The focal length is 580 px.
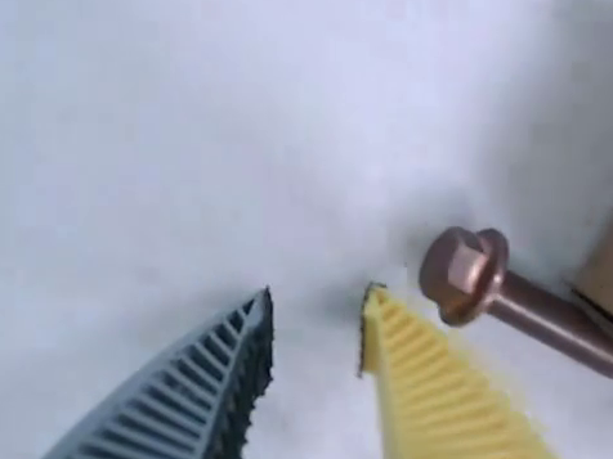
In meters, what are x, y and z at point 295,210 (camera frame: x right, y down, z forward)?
(-0.003, -0.005, 0.148)

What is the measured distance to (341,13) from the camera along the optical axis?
0.142 meters

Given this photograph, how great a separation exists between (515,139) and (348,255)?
0.188ft

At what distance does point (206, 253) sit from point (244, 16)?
58 millimetres

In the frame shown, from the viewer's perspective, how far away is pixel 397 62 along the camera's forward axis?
14.8cm

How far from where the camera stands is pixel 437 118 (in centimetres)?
15.5

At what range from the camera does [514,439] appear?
0.293 ft

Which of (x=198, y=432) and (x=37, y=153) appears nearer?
(x=198, y=432)

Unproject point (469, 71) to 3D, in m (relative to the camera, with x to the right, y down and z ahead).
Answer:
(0.043, -0.042, 0.154)

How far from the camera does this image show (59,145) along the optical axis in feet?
0.428

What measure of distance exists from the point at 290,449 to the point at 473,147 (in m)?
0.096

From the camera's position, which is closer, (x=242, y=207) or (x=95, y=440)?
(x=95, y=440)

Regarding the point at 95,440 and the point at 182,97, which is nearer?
the point at 95,440

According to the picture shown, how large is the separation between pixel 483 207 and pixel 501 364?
47 millimetres

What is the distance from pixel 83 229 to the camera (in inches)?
5.37

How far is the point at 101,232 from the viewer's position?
138 mm

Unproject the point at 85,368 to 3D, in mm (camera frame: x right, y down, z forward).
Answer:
(-54, 34, 145)

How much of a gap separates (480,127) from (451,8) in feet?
0.107

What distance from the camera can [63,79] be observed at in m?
0.128

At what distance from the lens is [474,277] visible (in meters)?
0.146
